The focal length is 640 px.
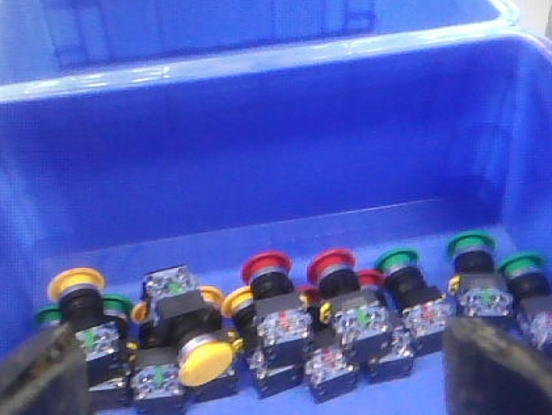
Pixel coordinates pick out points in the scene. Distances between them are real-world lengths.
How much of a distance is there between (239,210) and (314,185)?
0.220 feet

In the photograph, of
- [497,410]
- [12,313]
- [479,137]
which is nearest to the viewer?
[497,410]

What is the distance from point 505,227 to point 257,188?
0.21m

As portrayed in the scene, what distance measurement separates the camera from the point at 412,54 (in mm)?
477

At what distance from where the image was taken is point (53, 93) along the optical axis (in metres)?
0.44

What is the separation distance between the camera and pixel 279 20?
78.2 cm

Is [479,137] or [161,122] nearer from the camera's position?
[161,122]

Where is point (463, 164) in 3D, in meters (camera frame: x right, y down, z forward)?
(0.162, -0.037, 0.563)

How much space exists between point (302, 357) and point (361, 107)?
196 millimetres

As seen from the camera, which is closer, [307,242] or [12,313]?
[12,313]

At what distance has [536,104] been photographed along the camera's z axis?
1.579 ft

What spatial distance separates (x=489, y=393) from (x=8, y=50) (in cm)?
55.4

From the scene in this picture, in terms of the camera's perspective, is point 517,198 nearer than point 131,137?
No

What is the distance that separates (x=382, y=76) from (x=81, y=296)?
26.9 cm

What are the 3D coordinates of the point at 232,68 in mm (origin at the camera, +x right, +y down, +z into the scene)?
(-31, -99, 463)

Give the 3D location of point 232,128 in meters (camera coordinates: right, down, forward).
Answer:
(-0.033, -0.060, 0.488)

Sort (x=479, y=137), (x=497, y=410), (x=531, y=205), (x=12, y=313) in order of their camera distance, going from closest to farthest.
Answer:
(x=497, y=410) → (x=12, y=313) → (x=531, y=205) → (x=479, y=137)

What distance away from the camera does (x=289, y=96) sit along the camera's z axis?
0.48 meters

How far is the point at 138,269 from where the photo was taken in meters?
0.53

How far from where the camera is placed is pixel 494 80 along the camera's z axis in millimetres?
506

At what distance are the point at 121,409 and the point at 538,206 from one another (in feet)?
1.12

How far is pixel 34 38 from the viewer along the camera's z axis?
0.66 m

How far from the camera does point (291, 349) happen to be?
424mm
